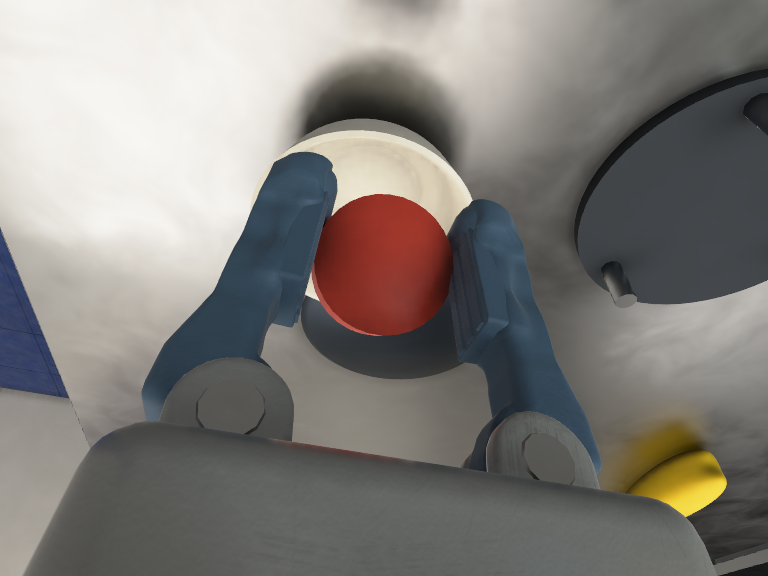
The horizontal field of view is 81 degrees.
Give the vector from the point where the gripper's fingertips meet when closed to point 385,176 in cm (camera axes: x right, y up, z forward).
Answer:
(-0.1, 4.0, 12.0)

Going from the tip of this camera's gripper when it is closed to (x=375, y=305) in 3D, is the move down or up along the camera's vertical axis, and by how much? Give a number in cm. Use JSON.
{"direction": "down", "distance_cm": 2.4}

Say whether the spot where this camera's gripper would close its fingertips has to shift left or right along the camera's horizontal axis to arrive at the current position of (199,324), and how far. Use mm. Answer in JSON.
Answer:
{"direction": "left", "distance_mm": 32}

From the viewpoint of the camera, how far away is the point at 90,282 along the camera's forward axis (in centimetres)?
31.9

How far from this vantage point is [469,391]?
0.405 metres

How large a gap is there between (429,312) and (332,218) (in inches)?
1.33

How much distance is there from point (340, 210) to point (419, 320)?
0.034 meters

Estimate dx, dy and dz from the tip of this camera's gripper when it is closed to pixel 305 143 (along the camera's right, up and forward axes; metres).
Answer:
(-0.035, 0.040, 0.066)

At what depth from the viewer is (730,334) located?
1.104 ft

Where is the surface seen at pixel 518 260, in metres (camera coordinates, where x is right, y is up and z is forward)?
(0.033, 0.007, 0.110)

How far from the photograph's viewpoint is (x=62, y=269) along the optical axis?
31.0 centimetres

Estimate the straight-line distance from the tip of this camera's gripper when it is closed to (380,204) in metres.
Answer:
0.008

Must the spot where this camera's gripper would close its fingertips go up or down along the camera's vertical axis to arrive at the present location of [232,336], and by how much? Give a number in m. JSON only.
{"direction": "down", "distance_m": 0.028}

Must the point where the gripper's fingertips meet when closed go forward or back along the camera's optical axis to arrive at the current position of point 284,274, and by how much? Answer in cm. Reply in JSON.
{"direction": "back", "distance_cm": 3.6}

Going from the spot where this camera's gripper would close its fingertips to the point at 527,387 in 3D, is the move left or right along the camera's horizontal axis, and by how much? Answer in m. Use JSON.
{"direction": "right", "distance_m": 0.025}

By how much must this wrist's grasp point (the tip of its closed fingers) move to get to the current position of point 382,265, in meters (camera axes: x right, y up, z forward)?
(-0.002, -0.014, -0.011)

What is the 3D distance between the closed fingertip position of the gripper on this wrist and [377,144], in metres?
0.118

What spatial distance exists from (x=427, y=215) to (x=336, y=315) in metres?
0.035

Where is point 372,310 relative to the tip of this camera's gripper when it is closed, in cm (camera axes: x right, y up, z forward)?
(-0.5, -2.5, -1.2)

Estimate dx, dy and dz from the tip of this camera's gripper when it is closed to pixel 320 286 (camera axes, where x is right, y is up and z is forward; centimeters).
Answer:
(-1.7, -1.9, -1.2)
